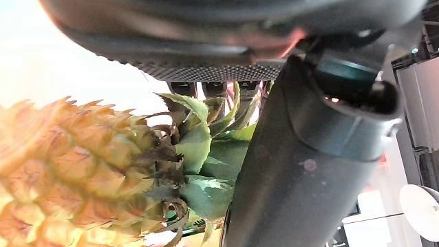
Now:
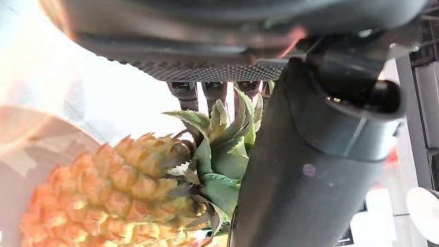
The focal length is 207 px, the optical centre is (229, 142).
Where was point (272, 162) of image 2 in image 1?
on the gripper
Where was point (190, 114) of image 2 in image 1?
moved
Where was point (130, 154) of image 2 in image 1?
moved
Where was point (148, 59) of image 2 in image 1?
on the gripper
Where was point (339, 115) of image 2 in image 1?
on the gripper
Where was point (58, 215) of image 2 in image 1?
out of view
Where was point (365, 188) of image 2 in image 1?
on the gripper
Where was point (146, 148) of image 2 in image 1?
moved
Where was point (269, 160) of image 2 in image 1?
on the gripper
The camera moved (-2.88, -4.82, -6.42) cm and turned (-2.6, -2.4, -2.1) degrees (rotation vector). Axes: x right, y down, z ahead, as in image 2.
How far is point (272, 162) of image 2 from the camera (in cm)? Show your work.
In image 1: it moves with the camera, so can't triangulate
Depth by eye: about 6.2 cm
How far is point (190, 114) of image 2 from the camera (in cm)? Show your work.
In image 1: it moved, so can't triangulate
Depth by eye: about 12.1 cm
